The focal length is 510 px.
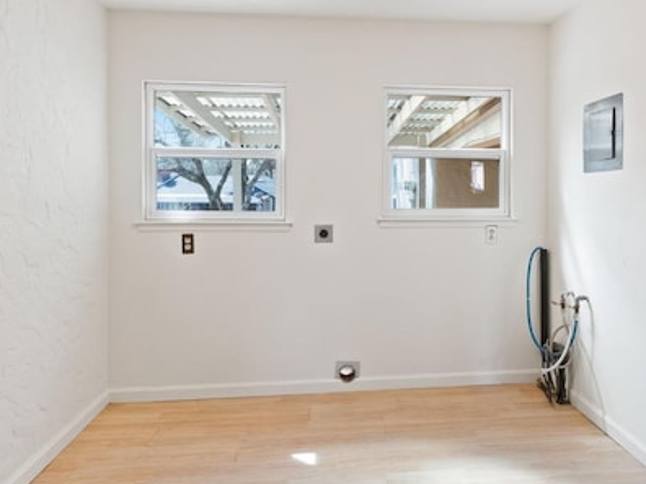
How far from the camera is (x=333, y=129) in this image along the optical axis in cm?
335

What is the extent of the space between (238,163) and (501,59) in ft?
6.27

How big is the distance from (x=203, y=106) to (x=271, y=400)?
1967 mm

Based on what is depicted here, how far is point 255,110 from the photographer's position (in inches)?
136

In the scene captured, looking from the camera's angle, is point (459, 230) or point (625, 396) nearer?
point (625, 396)

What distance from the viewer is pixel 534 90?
332 cm

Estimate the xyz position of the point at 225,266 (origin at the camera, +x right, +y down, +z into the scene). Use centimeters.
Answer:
(-61, 15, 342)

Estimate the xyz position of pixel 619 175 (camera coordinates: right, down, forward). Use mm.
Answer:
(1550, -349, 2488)

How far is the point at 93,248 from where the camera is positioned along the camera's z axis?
10.5 ft

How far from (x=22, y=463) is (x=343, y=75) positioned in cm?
265

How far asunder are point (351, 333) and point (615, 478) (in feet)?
5.62

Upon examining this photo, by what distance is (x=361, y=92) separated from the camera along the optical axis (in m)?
3.32

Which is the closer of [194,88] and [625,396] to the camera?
[625,396]

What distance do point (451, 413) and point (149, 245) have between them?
7.03 feet

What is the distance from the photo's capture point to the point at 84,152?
10.0 ft

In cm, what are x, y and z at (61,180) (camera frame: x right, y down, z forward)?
(-133, -33, 281)

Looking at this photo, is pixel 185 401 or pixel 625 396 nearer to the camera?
pixel 625 396

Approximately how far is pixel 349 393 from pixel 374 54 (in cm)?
225

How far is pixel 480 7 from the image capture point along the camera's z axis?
296 centimetres

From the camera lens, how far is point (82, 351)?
122 inches

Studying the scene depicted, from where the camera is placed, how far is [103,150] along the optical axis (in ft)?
10.9
